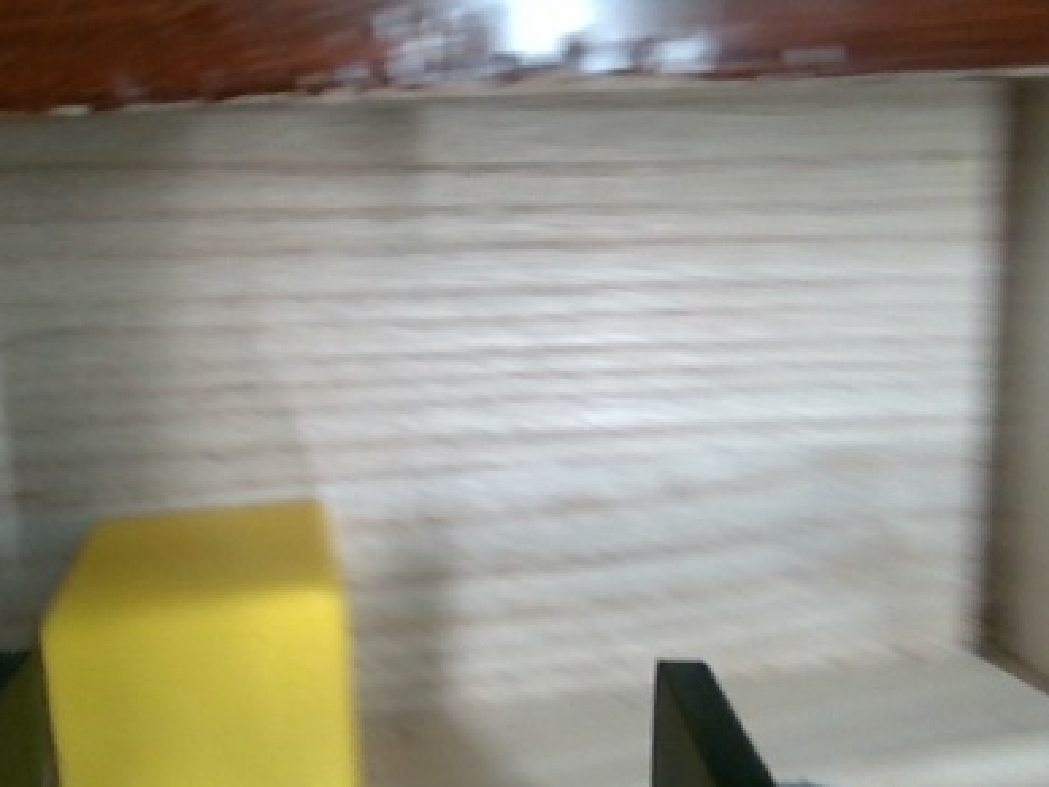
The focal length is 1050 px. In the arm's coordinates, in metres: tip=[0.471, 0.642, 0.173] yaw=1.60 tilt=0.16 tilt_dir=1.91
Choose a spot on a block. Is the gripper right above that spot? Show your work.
Block: pixel (204, 693)
Where the gripper would land: (354, 675)
Offset right in the image ≈ -0.023 m
Offset up in the image ≈ -0.001 m
Image right, in the arm's axes = (cos(yaw), sin(yaw)) = (cos(1.60), sin(1.60)) = (-0.029, 1.000)
Image up, in the arm's axes = (-sin(yaw), cos(yaw)) = (-1.000, -0.029)
Move = offset right × image right + offset up × image up = -0.023 × (-0.029, 1.000) + (-0.001) × (-1.000, -0.029) = (0.002, -0.023) m
Goal = tip + move = (0.471, 0.642) + (0.002, -0.023) = (0.473, 0.619) m
Length of the move = √(0.002² + (-0.023)²) = 0.023 m
Lined up (within 0.02 m)? 0.023 ≥ 0.02, so no
